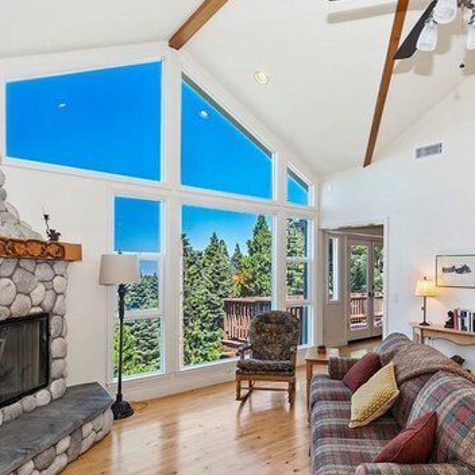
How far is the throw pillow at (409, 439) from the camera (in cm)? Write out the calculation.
Edges: (377, 462), (435, 412)
Physical span ≈ 37.2 cm
Span in the image = √((435 − 377)² + (462 − 412)²) = 77 px
Focal length ≈ 410 px
Depth = focal length × physical span ÷ span in the image = 410 × 37.2 ÷ 77 = 198.1 cm
